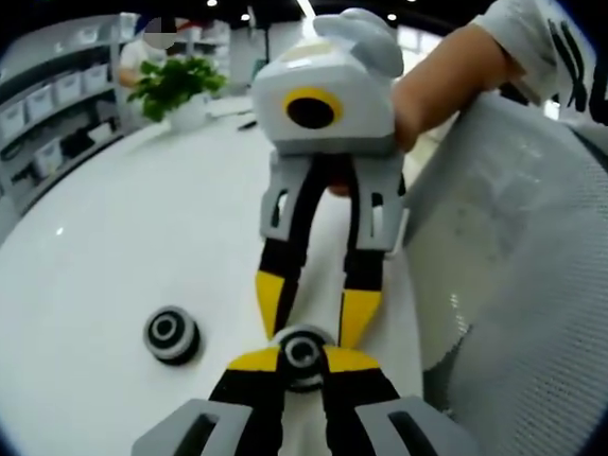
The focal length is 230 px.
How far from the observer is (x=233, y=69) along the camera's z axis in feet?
12.44

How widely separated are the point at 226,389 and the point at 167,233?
0.730 ft

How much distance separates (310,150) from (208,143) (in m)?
0.47

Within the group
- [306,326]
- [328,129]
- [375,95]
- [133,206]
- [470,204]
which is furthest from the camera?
[133,206]

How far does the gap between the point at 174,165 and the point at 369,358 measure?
47.6 centimetres

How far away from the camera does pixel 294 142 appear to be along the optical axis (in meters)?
0.13

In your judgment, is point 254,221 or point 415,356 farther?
point 254,221

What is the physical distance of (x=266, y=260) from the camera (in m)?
0.14

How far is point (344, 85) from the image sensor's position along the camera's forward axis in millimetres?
80

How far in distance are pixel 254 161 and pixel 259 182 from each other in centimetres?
8.9

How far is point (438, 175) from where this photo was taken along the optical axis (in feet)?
0.73

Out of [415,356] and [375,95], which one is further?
[415,356]

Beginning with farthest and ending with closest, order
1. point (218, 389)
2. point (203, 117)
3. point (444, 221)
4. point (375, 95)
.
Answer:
point (203, 117)
point (444, 221)
point (375, 95)
point (218, 389)

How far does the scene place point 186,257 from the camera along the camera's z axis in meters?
0.20

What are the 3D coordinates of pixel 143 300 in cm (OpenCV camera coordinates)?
(-14.4, 6.3, 15.8)

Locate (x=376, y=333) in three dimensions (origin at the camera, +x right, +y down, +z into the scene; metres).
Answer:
(0.053, 0.075, 0.144)

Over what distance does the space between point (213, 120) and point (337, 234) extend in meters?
0.81

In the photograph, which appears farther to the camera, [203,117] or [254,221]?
[203,117]

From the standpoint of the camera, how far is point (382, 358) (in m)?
0.13

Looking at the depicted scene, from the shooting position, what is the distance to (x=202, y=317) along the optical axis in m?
0.15

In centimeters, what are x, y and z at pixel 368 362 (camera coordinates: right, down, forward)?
(2.8, 5.6, 8.1)

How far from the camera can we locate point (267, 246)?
144 mm

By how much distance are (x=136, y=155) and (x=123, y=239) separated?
1.600ft
